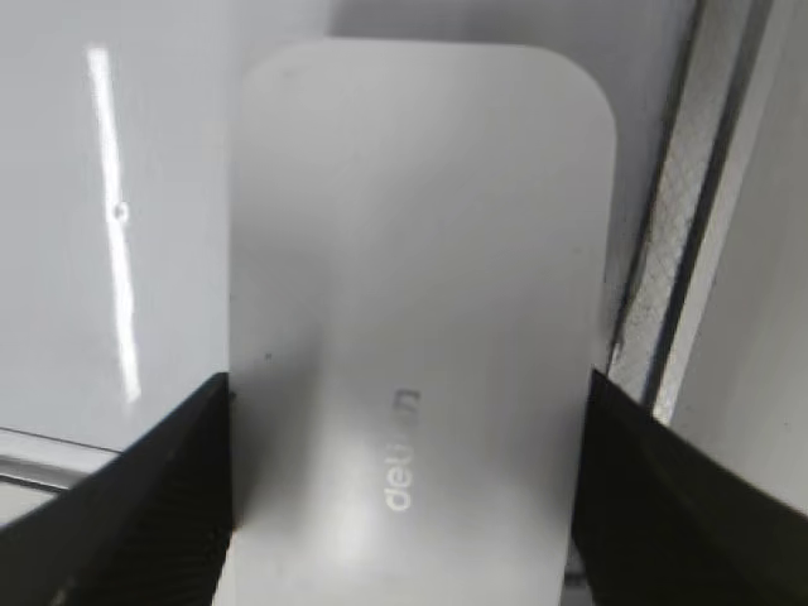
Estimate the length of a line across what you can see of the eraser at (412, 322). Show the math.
True size ≈ 5.9 cm
Edge pixels: (231, 321), (596, 325)
Size in the image = sqrt((596 - 231)^2 + (325 - 321)^2) = 365 px
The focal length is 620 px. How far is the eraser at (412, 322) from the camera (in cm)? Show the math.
Depth = focal length * true size / size in the image = 620 * 5.9 / 365 = 10.0 cm
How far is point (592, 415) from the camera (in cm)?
10.0
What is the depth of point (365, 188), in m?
0.095
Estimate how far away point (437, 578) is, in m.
0.106
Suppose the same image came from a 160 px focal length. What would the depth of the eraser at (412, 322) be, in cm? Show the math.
Depth = focal length * true size / size in the image = 160 * 5.9 / 365 = 2.6 cm
